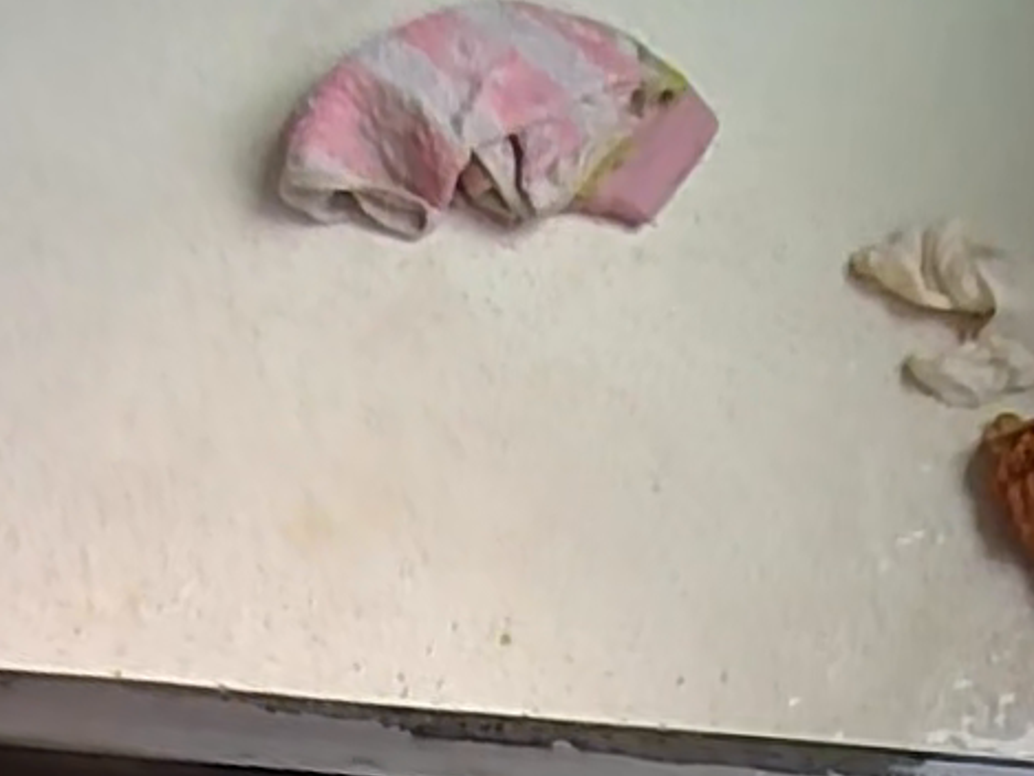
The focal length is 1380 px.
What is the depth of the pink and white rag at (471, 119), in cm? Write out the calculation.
Edge pixels: (279, 149), (718, 127)
Actual size ≈ 17.0 cm
Size in pixels = √((718 - 279)² + (149 - 127)²) = 440 px
Depth = focal length · actual size / size in pixels = 1380 · 17.0 / 440 = 53.3 cm
